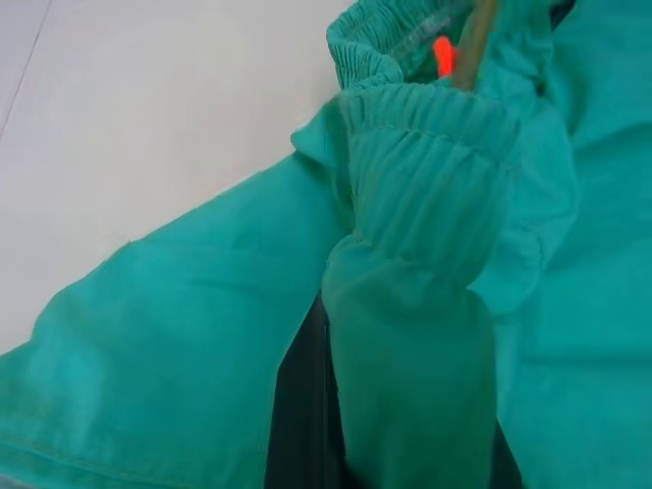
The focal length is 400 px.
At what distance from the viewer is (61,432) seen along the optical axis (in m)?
0.12

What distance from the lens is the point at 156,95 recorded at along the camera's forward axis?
0.780 ft

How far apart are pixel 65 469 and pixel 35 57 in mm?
296

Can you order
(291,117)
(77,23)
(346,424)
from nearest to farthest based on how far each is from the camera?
(346,424)
(291,117)
(77,23)

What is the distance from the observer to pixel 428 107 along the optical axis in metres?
0.07

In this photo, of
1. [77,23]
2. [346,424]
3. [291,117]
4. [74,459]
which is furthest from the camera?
[77,23]

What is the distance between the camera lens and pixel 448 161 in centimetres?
6.5

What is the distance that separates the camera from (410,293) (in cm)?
6.2

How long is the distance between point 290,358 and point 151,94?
229 millimetres

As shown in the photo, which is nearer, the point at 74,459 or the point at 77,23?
the point at 74,459

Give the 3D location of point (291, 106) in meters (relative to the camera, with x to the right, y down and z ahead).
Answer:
(-0.018, -0.075, 0.211)

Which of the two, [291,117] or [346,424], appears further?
[291,117]

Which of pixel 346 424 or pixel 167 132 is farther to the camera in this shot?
pixel 167 132

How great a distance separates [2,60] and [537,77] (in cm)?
35.4

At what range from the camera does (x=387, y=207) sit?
6.7 centimetres

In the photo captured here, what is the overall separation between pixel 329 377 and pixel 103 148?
0.22m

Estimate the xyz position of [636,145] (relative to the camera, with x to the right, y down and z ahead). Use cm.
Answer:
(10.9, -3.6, 13.9)

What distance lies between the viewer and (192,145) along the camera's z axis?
21.4 centimetres

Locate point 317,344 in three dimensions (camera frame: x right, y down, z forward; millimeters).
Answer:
(-1, 16, 64)

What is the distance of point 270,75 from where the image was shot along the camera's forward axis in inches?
8.86

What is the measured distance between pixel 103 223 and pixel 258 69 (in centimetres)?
12.0

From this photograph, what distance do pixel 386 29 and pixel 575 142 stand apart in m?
0.08

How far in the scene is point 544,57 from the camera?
0.461 feet
